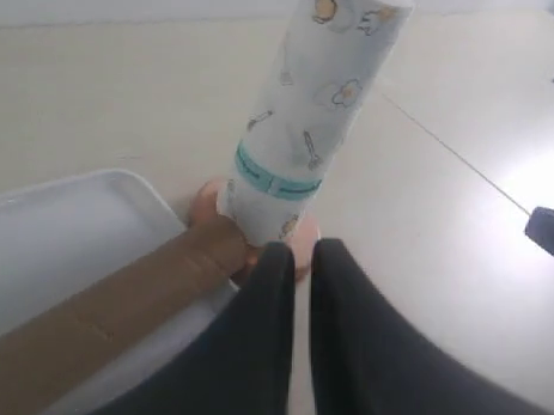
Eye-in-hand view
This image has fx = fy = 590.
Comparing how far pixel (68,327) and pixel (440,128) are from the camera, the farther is pixel (440,128).
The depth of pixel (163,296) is 0.416 metres.
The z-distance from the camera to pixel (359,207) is 0.666 metres.
